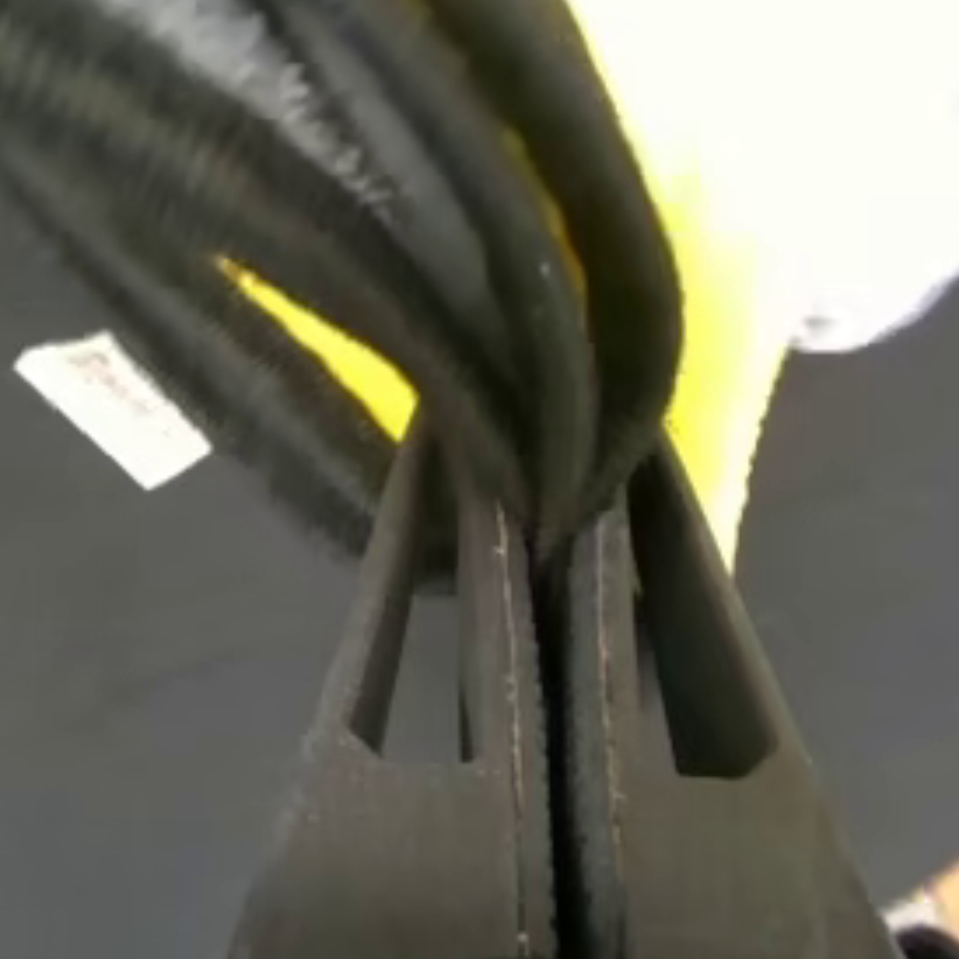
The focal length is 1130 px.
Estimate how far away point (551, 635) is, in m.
0.103
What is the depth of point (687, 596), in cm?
10.6
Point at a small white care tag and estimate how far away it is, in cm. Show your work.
Location: (82, 372)
Edges: (54, 343), (183, 471)
Size in the image = √((183 - 54)² + (471 - 343)²) = 182 px
Physical size ≈ 3.8 cm
Distance = focal length × physical size / size in the image = 1130 × 3.8 / 182 = 23.6 cm
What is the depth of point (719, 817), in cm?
8.9
